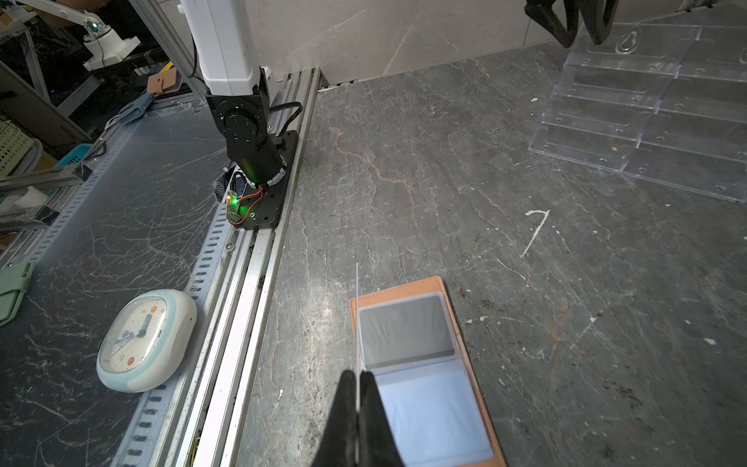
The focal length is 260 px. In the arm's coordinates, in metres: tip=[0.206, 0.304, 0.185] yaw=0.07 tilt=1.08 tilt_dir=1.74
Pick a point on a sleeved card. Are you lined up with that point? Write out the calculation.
Sleeved card: pixel (405, 328)
Spot straight below the gripper: (355, 382)
Gap right in the image ≈ 0.021 m
Gap up in the image ≈ 0.063 m
Image right, in the arm's axes = (cos(yaw), sin(yaw)) = (cos(0.07), sin(0.07)) = (0.998, 0.070)
Image up, in the arm's axes = (-sin(yaw), cos(yaw)) = (-0.070, 0.998)
Move = gap right × image right + gap up × image up = 0.021 × (0.998, 0.070) + 0.063 × (-0.070, 0.998) = (0.017, 0.064) m
New position = tip + move = (0.206, 0.304) + (0.017, 0.064) = (0.223, 0.368) m
Distance to move = √(0.017² + 0.064²) = 0.066 m
Lined up (within 0.02 m)? 0.066 ≥ 0.02, so no
